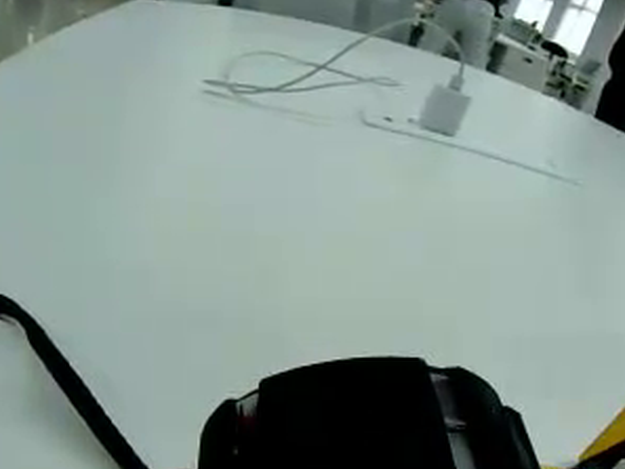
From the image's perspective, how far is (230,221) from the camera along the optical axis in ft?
0.869

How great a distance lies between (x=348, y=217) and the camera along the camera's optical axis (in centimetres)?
29.7

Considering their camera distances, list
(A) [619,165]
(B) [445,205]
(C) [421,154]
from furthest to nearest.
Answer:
(A) [619,165]
(C) [421,154]
(B) [445,205]

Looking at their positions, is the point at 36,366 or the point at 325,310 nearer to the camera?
the point at 36,366

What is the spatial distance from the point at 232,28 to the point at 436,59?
48.1 centimetres

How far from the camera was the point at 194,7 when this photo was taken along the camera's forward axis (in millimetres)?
864

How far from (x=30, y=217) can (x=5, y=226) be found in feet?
0.056

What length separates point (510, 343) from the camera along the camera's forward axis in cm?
22.9

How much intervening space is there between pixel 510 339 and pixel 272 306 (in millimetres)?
135

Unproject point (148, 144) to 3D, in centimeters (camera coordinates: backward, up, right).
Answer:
(-32.2, 7.0, -12.7)

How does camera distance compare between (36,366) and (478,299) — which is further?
(478,299)

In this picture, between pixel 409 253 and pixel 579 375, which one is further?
pixel 409 253

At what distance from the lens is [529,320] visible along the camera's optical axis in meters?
0.249

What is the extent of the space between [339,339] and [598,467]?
5.60 inches

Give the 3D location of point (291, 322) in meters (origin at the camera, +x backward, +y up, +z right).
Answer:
(-0.210, -0.042, -0.010)

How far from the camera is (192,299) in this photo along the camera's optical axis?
208mm

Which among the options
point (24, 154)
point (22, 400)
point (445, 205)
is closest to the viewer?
point (22, 400)

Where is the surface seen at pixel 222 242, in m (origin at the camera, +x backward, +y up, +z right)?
(-0.247, -0.004, -0.051)

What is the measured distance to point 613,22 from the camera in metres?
4.496

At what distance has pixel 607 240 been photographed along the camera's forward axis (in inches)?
15.14

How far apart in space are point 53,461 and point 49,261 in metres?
0.110

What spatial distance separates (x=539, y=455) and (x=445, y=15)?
254.4 cm

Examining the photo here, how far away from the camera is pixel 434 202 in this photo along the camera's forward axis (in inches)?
13.61
